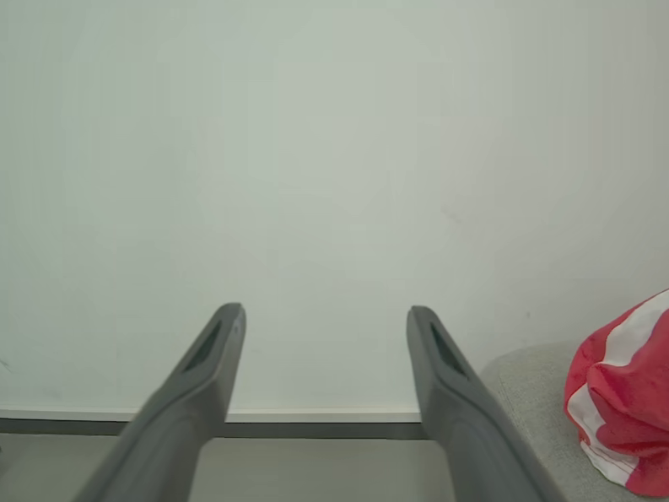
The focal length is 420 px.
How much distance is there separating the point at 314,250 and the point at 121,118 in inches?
13.97

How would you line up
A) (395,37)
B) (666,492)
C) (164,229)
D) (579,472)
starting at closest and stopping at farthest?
1. (666,492)
2. (579,472)
3. (395,37)
4. (164,229)

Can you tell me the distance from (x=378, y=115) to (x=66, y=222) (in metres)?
0.549

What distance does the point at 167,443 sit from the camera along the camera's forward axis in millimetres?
67

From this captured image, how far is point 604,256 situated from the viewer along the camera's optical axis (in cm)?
63.3

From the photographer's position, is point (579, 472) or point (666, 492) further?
point (579, 472)

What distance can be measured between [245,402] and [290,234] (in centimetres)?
35.9

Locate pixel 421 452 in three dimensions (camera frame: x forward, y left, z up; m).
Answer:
(0.737, -0.162, -0.375)

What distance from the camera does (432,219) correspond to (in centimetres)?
64.4

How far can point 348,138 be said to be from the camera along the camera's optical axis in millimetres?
622

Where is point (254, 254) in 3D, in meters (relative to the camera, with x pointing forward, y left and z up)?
(0.689, 0.134, -0.006)

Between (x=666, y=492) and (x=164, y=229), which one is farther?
(x=164, y=229)

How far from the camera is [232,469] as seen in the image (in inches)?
29.00

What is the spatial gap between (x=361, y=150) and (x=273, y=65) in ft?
0.555

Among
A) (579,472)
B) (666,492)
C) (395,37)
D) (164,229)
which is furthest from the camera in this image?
(164,229)

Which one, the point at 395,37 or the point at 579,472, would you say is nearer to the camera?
the point at 579,472

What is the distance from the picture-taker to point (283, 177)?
0.647 m

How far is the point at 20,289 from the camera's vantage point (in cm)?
75.4

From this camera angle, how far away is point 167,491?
0.205 ft

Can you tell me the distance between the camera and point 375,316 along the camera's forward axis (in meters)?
0.702

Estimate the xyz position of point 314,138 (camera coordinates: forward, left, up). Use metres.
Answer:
(0.626, 0.030, 0.164)

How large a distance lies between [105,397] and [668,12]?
44.03 inches

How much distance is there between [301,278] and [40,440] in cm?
69.8
